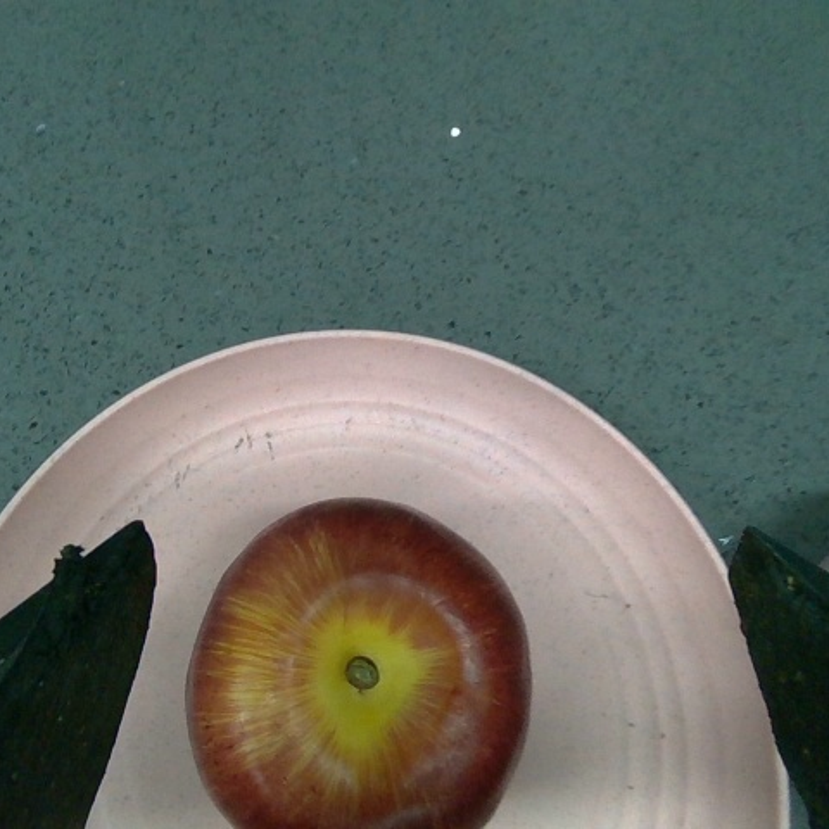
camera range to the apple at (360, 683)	13 centimeters
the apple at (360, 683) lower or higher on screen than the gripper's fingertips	lower
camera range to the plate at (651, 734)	20 centimeters
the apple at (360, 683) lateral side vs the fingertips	left
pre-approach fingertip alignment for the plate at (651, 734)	7 centimeters right; 11 centimeters down
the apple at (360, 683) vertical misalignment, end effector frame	4 centimeters down
